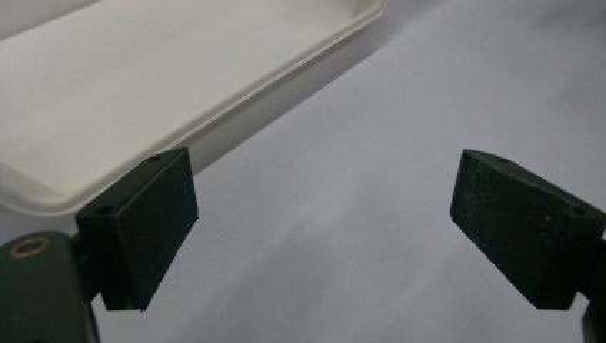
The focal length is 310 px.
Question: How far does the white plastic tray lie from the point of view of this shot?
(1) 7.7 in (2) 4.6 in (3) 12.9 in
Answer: 1

